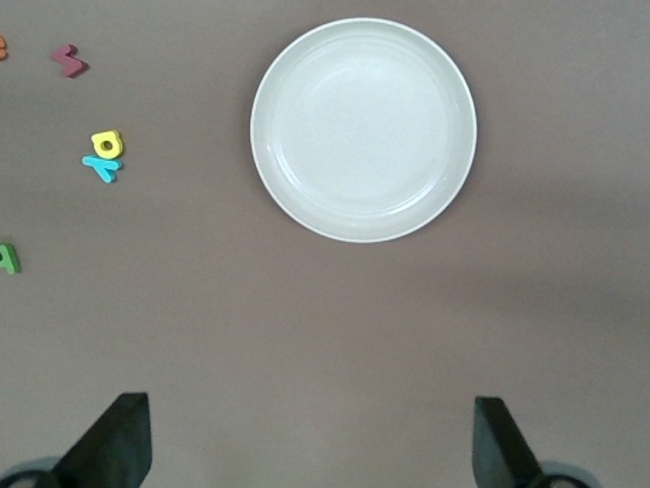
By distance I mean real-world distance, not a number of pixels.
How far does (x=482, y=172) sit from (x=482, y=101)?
0.215 ft

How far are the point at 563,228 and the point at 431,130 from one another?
6.32 inches

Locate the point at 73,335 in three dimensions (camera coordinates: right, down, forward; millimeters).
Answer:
(-270, 97, 612)

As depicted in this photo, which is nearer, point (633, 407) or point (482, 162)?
point (482, 162)

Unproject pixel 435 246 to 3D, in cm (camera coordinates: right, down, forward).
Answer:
(10.8, 0.2, 53.3)

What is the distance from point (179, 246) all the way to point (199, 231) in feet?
0.091

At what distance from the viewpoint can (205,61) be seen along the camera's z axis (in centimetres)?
49.4

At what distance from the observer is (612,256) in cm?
51.9

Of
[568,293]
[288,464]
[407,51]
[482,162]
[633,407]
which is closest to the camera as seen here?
[407,51]

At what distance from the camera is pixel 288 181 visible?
514mm

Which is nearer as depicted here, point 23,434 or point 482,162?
point 482,162

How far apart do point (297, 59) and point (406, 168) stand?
5.45 inches

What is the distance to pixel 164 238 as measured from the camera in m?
0.561

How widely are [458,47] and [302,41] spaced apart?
0.449 ft

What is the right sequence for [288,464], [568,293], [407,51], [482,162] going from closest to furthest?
[407,51] < [482,162] < [568,293] < [288,464]

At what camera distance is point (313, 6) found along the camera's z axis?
46.7 cm

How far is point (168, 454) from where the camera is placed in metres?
0.658

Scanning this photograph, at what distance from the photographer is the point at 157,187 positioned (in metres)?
0.541

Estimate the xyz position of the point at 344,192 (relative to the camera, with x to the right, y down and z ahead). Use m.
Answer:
(0.019, -0.049, 0.519)

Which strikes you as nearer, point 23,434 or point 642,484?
point 642,484

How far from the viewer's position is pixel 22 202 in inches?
22.12

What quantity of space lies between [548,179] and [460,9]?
6.89 inches

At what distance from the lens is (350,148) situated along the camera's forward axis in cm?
50.4
